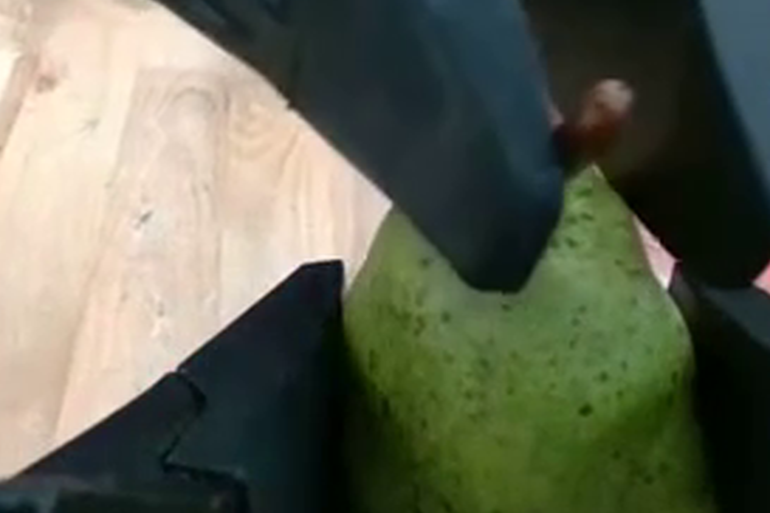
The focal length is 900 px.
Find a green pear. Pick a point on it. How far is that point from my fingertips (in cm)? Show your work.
Where the fingertips would meet: pixel (507, 290), depth ≈ 10.9 cm
Green pear: pixel (540, 390), depth ≈ 7.8 cm
Forward = object depth - fingertip depth = 7.8 - 10.9 = -3.1 cm
Right of the fingertips ≈ 0.0 cm
Down from the fingertips ≈ 0.3 cm
Distance = √(forward² + right² + down²) = √((-3.1)² + 0.0² + 0.3²) = 3.1 cm
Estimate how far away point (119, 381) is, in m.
0.30
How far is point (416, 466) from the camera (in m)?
0.08
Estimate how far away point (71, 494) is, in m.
0.04
